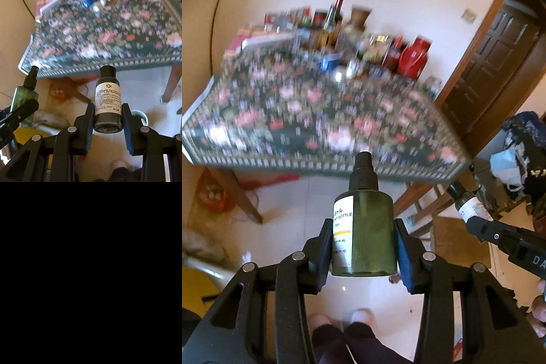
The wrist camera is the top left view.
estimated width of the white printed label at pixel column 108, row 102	1.0 in
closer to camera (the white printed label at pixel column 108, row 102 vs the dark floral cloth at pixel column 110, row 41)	The white printed label
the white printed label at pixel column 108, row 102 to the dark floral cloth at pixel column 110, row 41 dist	10.6 in
